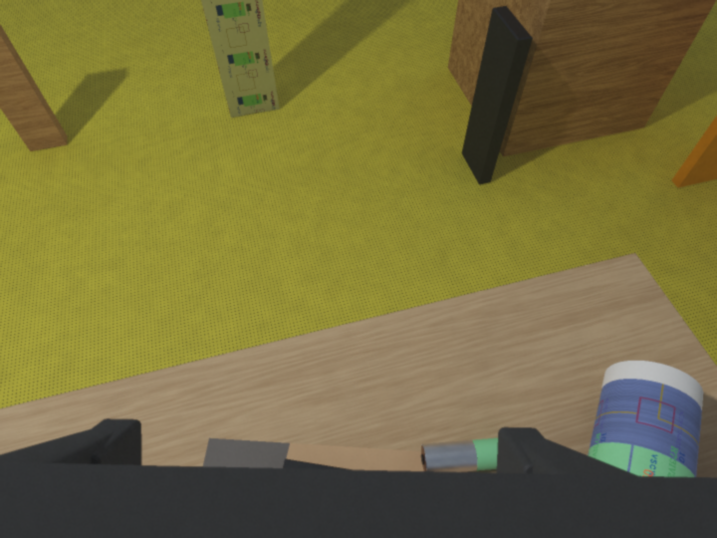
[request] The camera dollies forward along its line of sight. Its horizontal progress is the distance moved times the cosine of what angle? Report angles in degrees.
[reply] 55°.
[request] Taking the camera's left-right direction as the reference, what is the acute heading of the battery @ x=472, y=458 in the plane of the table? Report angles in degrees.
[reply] 5°.
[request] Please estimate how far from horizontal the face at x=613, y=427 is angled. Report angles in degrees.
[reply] 54°.
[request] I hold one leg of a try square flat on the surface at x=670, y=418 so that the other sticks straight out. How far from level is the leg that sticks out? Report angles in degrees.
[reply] 85°.
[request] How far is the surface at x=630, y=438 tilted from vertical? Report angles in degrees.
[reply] 57°.
